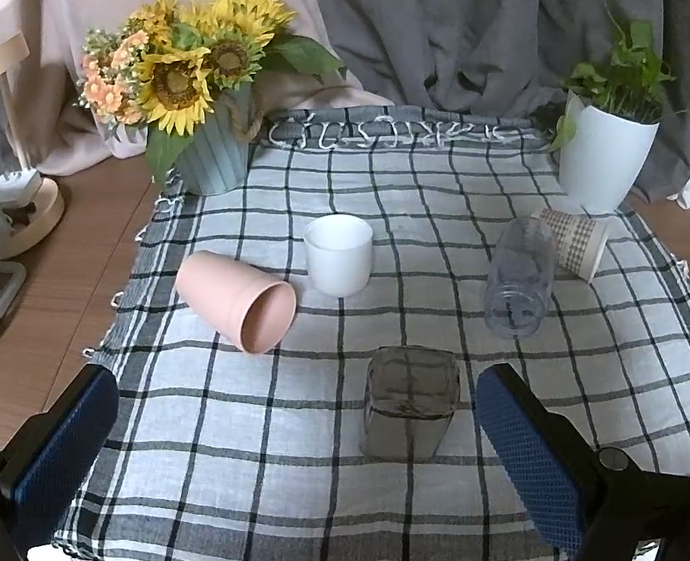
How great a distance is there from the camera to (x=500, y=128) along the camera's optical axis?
2.126ft

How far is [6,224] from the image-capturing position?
0.406 meters

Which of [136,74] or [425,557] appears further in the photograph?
[136,74]

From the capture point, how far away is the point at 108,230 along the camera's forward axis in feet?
1.742

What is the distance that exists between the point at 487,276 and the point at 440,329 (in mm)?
96

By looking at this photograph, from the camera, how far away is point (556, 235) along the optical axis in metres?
0.443

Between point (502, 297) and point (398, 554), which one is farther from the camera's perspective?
point (502, 297)

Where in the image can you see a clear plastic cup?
(520,275)

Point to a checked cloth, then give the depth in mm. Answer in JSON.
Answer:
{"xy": [272, 458], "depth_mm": 329}

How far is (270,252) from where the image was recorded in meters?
0.492

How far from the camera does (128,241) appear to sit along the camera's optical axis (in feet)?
1.690

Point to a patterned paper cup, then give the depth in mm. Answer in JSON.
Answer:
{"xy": [574, 239], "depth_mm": 430}

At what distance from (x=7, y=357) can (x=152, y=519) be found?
0.266m

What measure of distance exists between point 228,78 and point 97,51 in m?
0.152

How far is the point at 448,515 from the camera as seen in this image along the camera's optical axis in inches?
11.58

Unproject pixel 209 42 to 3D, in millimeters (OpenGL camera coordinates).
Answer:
(-136, 244, -384)

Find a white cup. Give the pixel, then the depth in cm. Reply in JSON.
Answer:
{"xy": [338, 254], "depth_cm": 40.0}

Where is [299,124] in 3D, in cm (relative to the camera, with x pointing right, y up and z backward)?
(-6.7, 24.0, -64.1)

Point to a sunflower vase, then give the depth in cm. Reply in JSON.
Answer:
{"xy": [209, 153], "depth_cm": 51.6}

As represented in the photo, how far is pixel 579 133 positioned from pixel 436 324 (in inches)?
12.66

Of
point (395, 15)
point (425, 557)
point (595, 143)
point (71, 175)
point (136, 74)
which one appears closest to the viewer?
point (425, 557)

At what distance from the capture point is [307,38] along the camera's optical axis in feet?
1.752

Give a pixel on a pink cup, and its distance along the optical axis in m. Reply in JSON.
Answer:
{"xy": [238, 300], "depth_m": 0.359}
